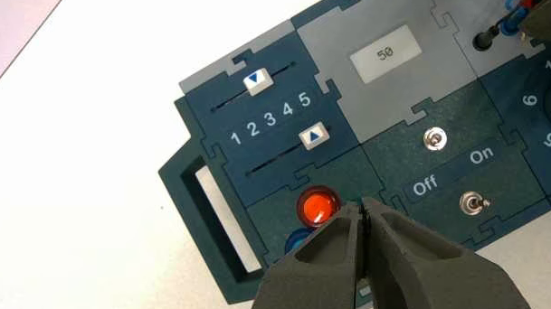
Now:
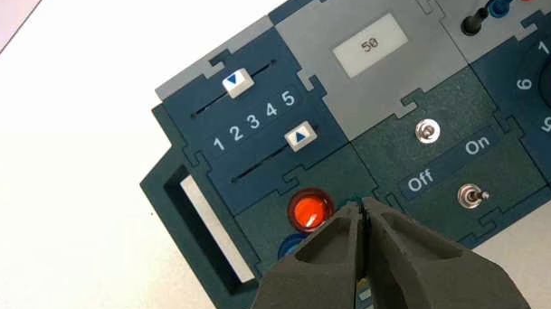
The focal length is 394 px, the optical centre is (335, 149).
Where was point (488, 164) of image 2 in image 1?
[490, 174]
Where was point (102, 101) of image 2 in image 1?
[124, 91]
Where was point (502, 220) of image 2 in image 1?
[501, 228]
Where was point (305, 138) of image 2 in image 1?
[318, 138]
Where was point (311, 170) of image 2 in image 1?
[322, 168]
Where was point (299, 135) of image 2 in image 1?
[313, 135]
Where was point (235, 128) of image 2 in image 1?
[252, 124]
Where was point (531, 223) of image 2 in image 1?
[528, 235]
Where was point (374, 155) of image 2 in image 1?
[382, 159]
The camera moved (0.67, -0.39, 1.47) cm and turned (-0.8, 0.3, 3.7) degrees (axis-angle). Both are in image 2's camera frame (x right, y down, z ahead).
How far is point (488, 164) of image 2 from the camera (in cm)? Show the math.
Same point in image 1: (490, 174)
Lens distortion: small
Without the rotation = (490, 174) rotated by (0.8, -0.3, -3.7) degrees = (489, 158)
Disparity in y = 158 - 164 = -6 px, too small to triangulate
Estimated depth: about 28.2 cm
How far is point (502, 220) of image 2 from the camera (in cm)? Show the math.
Same point in image 1: (501, 228)
Lens distortion: small
Without the rotation = (501, 228) rotated by (0.8, -0.3, -3.7) degrees = (503, 211)
Disparity in y = 211 - 220 = -9 px, too small to triangulate
Estimated depth: about 28.2 cm
